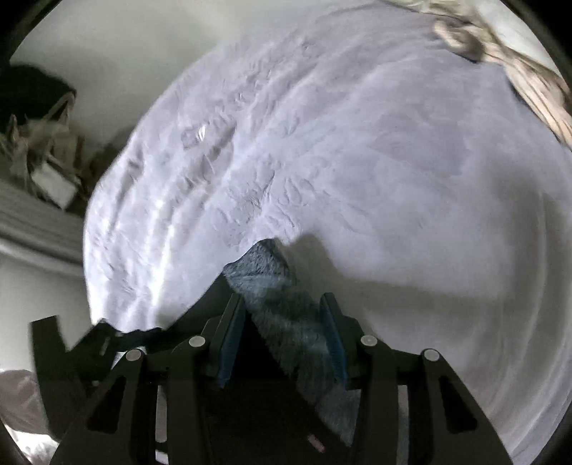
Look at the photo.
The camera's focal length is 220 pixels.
What's the range from the camera to point (x=243, y=138)? Reply in plain English.
Answer: The camera sees point (x=243, y=138) at a depth of 203 millimetres.
Is point (x=200, y=75) nearer the camera than point (x=297, y=239) is?
Answer: no
Give me the range from the camera to point (x=169, y=94). Reply in plain English.
Answer: The z-distance from the camera to point (x=169, y=94) is 322 millimetres.
How much distance separates the camera from point (x=434, y=205)? Reply in plain English.
Answer: The estimated depth of point (x=434, y=205) from the camera is 134 millimetres.
